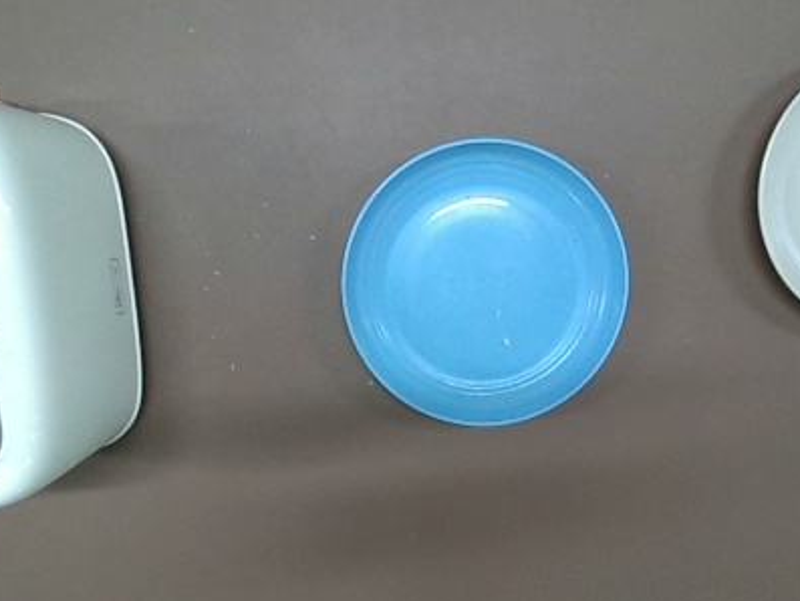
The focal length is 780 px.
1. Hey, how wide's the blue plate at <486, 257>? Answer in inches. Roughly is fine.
It's about 8 in across.
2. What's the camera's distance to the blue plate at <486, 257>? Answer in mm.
Maybe 554 mm.
